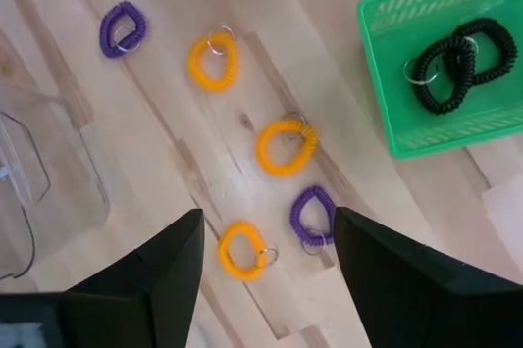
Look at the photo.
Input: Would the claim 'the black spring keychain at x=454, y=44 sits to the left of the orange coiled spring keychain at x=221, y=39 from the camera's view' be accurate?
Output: no
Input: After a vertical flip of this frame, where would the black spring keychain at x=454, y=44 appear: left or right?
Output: right
